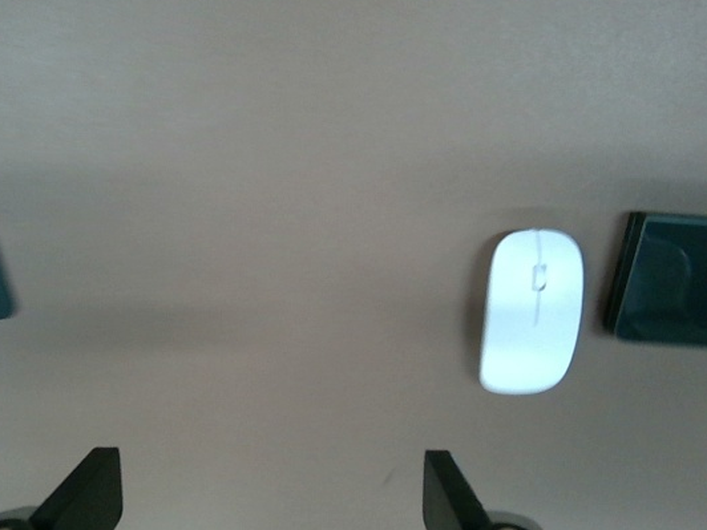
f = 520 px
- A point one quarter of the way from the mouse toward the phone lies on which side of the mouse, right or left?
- right
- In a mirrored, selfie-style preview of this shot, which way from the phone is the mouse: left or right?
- right
